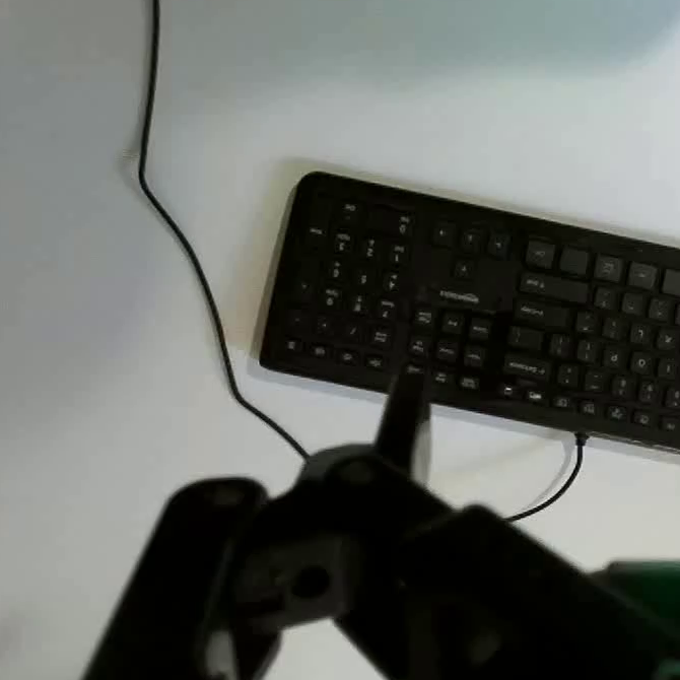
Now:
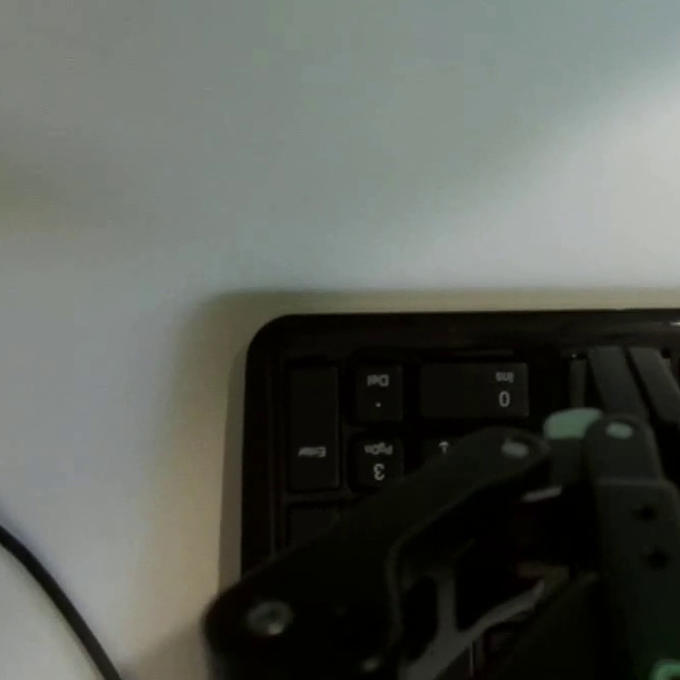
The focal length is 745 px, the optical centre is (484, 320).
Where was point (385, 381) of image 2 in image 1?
[352, 208]
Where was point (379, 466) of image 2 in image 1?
[342, 244]
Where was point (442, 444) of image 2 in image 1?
[371, 241]
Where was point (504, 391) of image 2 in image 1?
[403, 225]
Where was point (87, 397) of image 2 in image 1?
[228, 189]
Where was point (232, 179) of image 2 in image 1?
[309, 107]
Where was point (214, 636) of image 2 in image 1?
on the gripper
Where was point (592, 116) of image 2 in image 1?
[478, 112]
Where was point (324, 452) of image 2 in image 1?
[320, 232]
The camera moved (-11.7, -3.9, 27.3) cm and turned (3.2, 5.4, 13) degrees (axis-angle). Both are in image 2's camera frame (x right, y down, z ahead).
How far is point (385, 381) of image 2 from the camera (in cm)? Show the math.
Match in image 1: (352, 208)
Lens distortion: small
With the camera's turn undone = (352, 208) rotated by (-3.2, -5.4, -13) degrees = (262, 289)
Disparity in x = 262 - 385 = -123 px
Pixels from centre = 262 - 484 = -222 px
Depth = (focal length × move right - pixels from centre × move ahead) / disparity = (745 × (-11.7) - (-222) × 27.3) / (-123) = (-8716.5 - (-6060.6)) / (-123) = -2655.9 / (-123) = 21.6 cm
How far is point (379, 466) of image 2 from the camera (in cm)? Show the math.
Match in image 1: (342, 244)
Lens distortion: small
With the camera's turn undone = (342, 244) rotated by (-3.2, -5.4, -13) degrees = (260, 327)
Disparity in y = 327 - 466 = -139 px
Pixels from centre = 327 - 320 = 7 px
Depth = (focal length × move down - pixels from centre × move ahead) / disparity = (745 × (-3.9) - 7 × 27.3) / (-139) = (-2905.5 - 191.1) / (-139) = -3096.6 / (-139) = 22.3 cm
